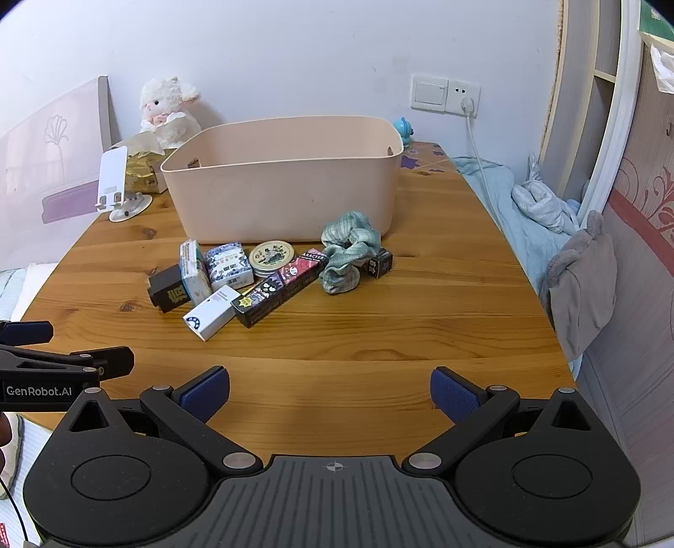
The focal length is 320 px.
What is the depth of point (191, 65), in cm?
55.4
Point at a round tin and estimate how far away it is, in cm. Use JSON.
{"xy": [272, 254], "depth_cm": 34.9}
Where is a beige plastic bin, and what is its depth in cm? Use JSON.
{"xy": [287, 194], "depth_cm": 33.1}
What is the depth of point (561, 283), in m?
0.423
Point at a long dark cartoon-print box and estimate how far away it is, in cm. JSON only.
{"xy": [280, 287], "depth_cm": 30.8}
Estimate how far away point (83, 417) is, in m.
0.064
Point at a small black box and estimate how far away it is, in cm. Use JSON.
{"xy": [381, 262], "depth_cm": 33.8}
